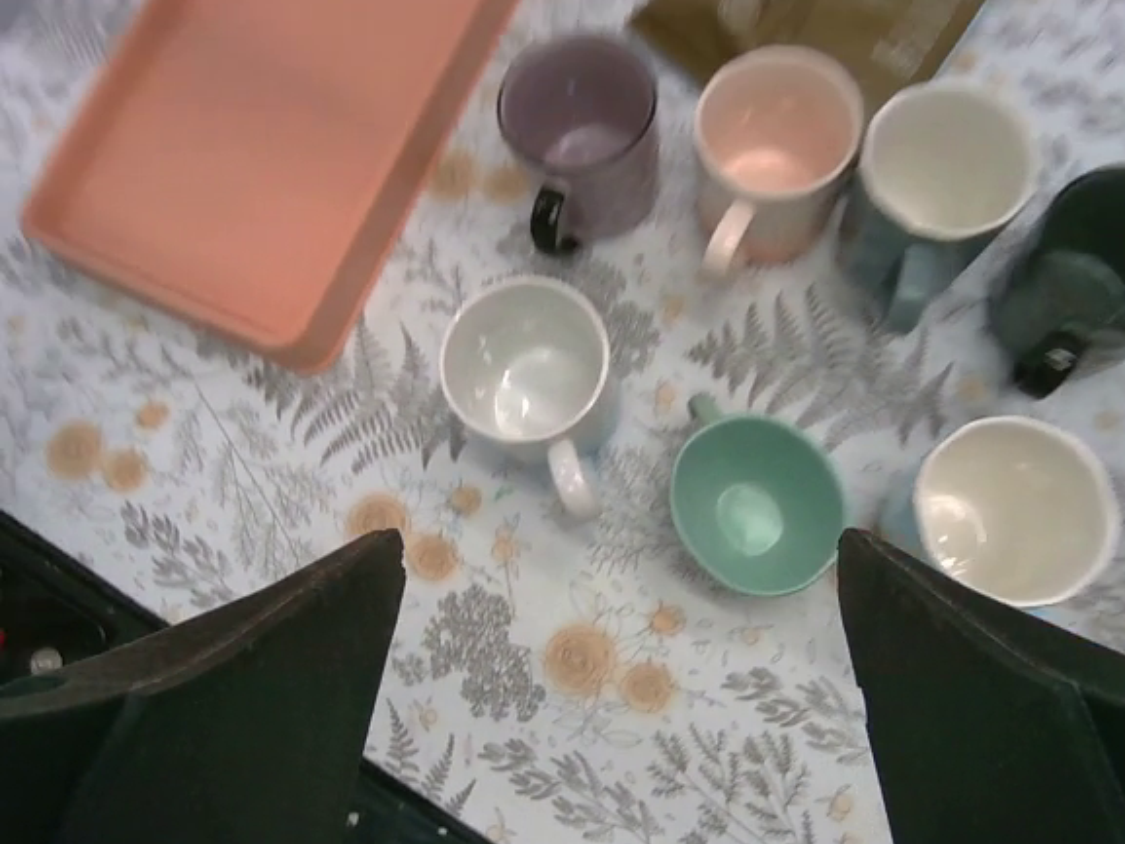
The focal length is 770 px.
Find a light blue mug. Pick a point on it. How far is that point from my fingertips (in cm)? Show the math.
Where the fingertips would meet: pixel (617, 547), depth ≈ 14.9 cm
Light blue mug: pixel (950, 156), depth ≈ 38.2 cm
Forward = object depth − fingertip depth = 38.2 − 14.9 = 23.3 cm
Right of the fingertips ≈ 16.5 cm
Down from the fingertips ≈ -16.6 cm
Distance = √(forward² + right² + down²) = √(23.3² + 16.5² + (-16.6)²) = 33.0 cm
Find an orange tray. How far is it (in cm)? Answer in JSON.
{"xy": [231, 178], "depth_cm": 51.2}
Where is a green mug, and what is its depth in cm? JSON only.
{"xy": [755, 490], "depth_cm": 44.4}
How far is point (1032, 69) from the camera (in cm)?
49.1
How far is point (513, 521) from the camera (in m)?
0.458
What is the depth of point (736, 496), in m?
0.445
